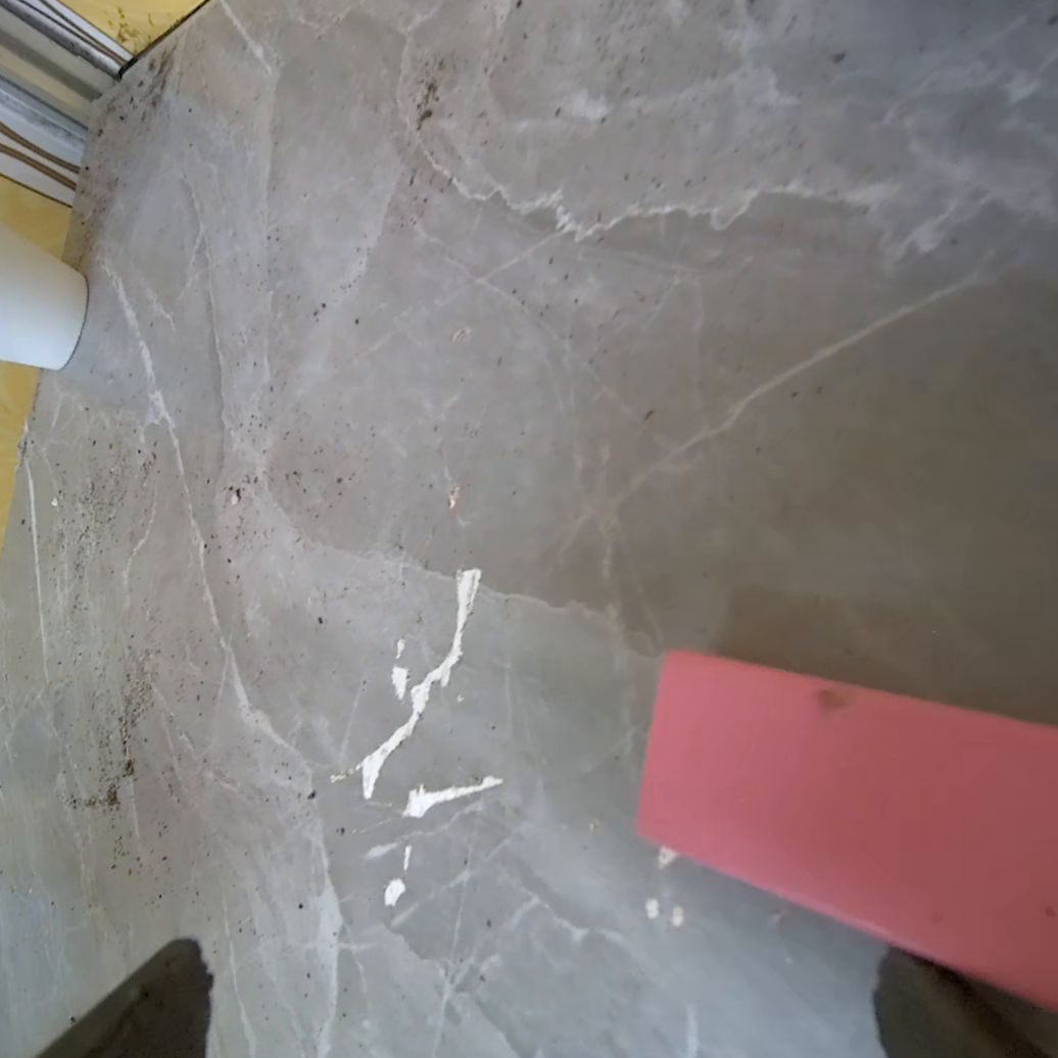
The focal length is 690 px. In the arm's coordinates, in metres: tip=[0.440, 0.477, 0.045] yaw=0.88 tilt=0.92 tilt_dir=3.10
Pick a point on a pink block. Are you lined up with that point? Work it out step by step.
Pink block: pixel (907, 818)
Going straight down, the gripper lands at: (645, 937)
Error right in the picture: about 0.046 m
Error up in the picture: about 0.021 m
Picture right, in the arm's axes = (cos(yaw), sin(yaw)) = (cos(0.88), sin(0.88)) = (0.637, 0.771)
Picture up, in the arm's axes = (-sin(yaw), cos(yaw)) = (-0.771, 0.637)
Move = error right * picture right + error up * picture up = 0.046 * (0.637, 0.771) + 0.021 * (-0.771, 0.637) = (0.013, 0.049) m
Target = tip + move = (0.440, 0.477) + (0.013, 0.049) = (0.453, 0.526) m
Length of the move = sqrt(0.013^2 + 0.049^2) = 0.051 m
Lined up (within 0.02 m)? 0.051 >= 0.02, so no
